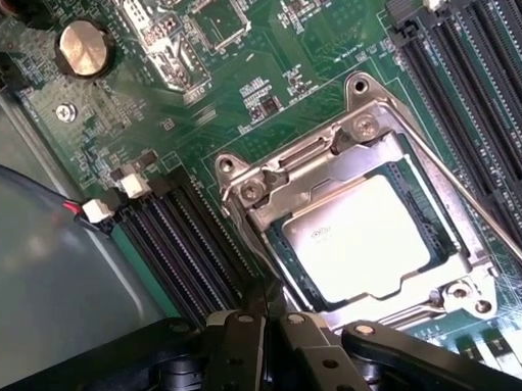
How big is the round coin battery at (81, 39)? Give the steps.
Actual size: about 2.1 cm
Edges: (71, 22), (99, 72)
Apparent size = sqrt((99 - 71)^2 + (72 - 22)^2) = 57 px
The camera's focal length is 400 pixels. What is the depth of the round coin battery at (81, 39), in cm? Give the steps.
Distance = focal length * actual size / apparent size = 400 * 2.1 / 57 = 14.7 cm
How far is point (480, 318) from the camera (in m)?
0.152
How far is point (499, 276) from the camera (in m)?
0.145
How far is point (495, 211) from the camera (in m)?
0.138
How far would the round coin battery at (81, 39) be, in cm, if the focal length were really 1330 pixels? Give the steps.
Distance = focal length * actual size / apparent size = 1330 * 2.1 / 57 = 49.0 cm
